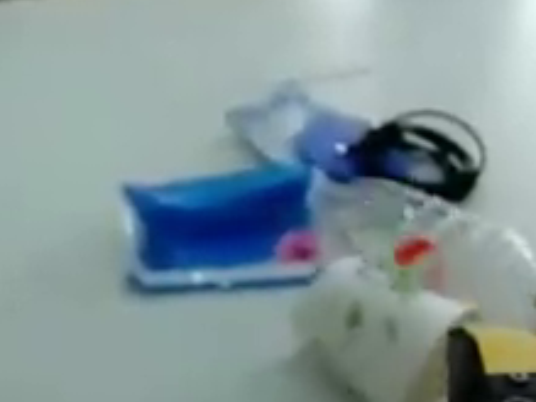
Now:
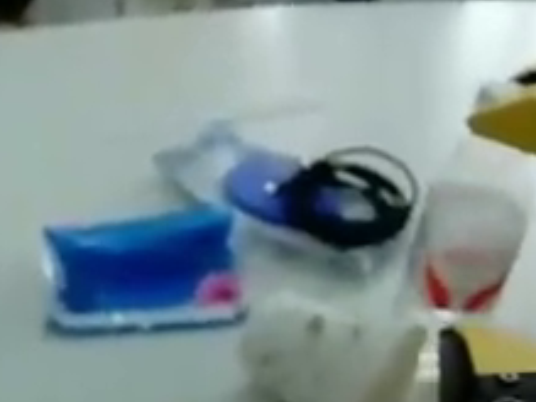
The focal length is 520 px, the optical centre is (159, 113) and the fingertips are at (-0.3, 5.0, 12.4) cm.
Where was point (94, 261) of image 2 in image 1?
[172, 218]
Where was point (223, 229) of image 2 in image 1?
[301, 187]
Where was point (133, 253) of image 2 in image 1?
[210, 211]
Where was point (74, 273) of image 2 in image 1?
[154, 230]
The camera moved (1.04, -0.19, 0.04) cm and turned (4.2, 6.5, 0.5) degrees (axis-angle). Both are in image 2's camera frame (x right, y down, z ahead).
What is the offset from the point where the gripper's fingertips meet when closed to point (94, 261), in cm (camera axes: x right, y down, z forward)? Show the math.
Match in image 1: (172, 218)
Lens distortion: too large to triangulate
Depth ≈ 32.9 cm
Right of the camera ≈ -4.3 cm
Down from the camera ≈ 9.6 cm
Offset = (right, down, depth) - fingertips = (-4.3, 9.6, 32.9) - (-0.3, 5.0, 12.4) = (-4.0, 4.6, 20.5) cm
Between the fingers? no
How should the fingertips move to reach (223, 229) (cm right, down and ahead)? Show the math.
Match in image 1: (301, 187)
Lens distortion: too large to triangulate
Depth ≈ 34.2 cm
Right of the camera ≈ 4.4 cm
Down from the camera ≈ 7.8 cm
Offset = (right, down, depth) - fingertips = (4.4, 7.8, 34.2) - (-0.3, 5.0, 12.4) = (4.7, 2.8, 21.8) cm
Between the fingers? no
